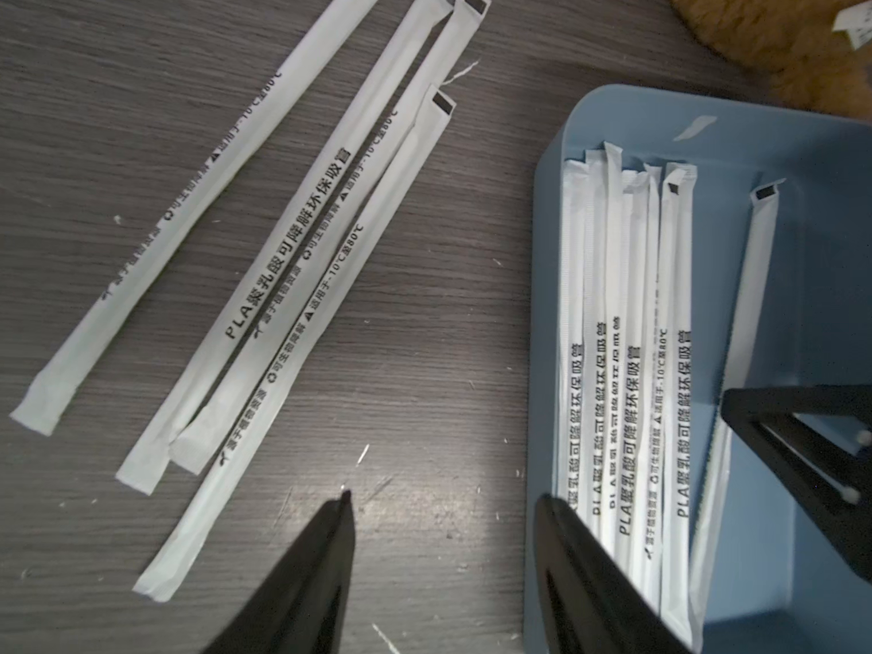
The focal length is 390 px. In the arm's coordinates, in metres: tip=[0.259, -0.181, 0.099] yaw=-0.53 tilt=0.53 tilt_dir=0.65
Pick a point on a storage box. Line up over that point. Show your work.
Storage box: at (791, 606)
Spot straight below the gripper: (395, 426)
Offset right in the picture ≈ 0.221 m
Offset up in the picture ≈ -0.107 m
Picture right, in the arm's axes = (cos(yaw), sin(yaw)) = (cos(-0.53), sin(-0.53)) = (0.863, -0.506)
Picture up, in the arm's axes = (-sin(yaw), cos(yaw)) = (0.506, 0.863)
Move = offset right * picture right + offset up * picture up = 0.221 * (0.863, -0.506) + (-0.107) * (0.506, 0.863) = (0.137, -0.204) m
Goal = tip + move = (0.259, -0.181) + (0.137, -0.204) = (0.396, -0.385) m
Distance to move = sqrt(0.137^2 + (-0.204)^2) = 0.246 m
Lined up already (within 0.02 m)? 0.246 >= 0.02, so no
